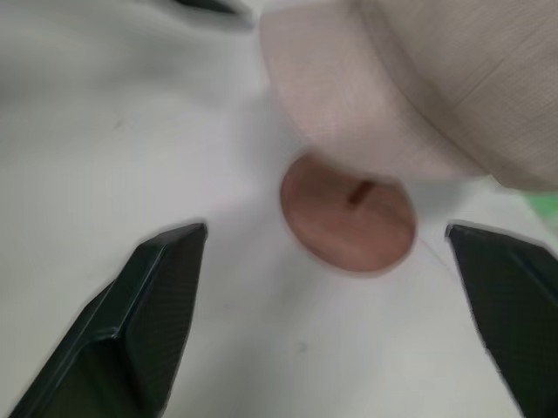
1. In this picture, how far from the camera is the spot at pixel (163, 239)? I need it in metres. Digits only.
0.079
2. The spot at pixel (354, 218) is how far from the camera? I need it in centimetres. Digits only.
31.7
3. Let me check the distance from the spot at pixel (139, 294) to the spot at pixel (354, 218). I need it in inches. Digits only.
10.7
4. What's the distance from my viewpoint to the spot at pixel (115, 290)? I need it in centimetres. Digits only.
6.4
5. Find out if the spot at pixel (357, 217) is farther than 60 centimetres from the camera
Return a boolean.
false
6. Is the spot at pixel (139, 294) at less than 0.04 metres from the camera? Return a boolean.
false
